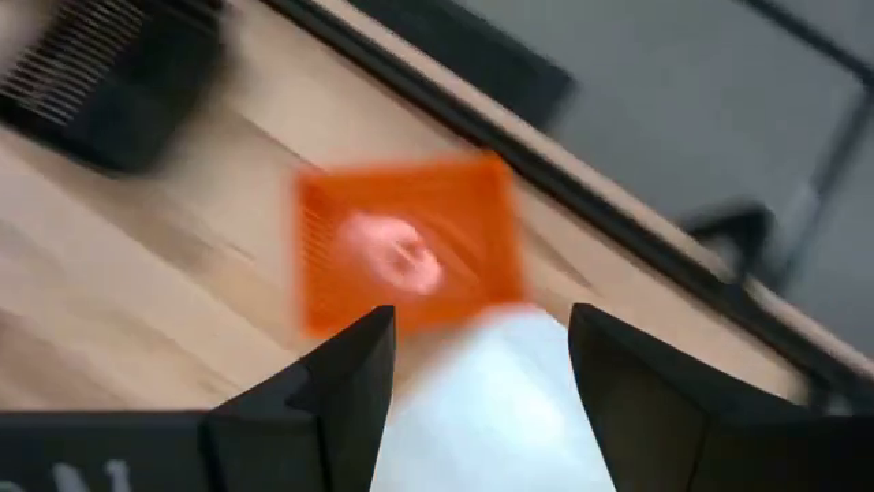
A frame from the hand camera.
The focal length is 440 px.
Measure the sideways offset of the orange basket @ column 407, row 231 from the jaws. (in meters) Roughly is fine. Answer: Left 0.04 m
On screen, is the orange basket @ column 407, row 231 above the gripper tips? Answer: Yes
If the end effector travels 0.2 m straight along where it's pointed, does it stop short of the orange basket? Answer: Yes
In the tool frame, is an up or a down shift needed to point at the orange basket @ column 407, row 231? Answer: Down
